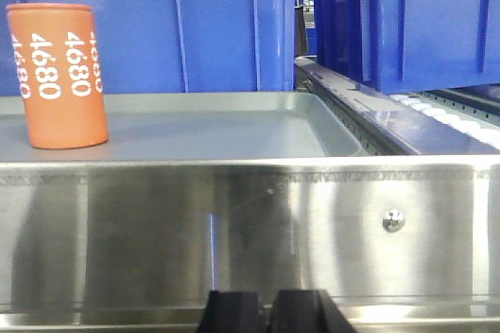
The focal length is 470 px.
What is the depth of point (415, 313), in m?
0.210
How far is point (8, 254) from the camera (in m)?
0.197
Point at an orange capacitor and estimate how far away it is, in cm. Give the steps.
Pixel: (58, 76)
Edge pixels: (49, 3), (67, 149)
Size in pixels = sqrt((67 - 49)^2 + (149 - 3)^2) = 147 px
Real size ≈ 8.3 cm
Distance = focal length * real size / size in pixels = 470 * 8.3 / 147 = 26.5 cm
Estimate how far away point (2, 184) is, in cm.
18.8
